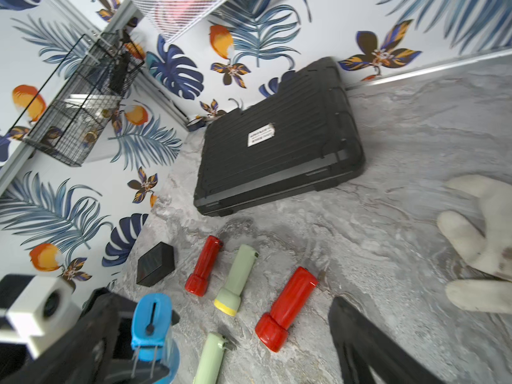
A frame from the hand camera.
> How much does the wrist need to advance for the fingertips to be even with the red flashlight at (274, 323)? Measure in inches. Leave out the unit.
5.8
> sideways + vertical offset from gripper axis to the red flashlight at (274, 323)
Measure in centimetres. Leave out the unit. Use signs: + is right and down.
7.4, 23.5
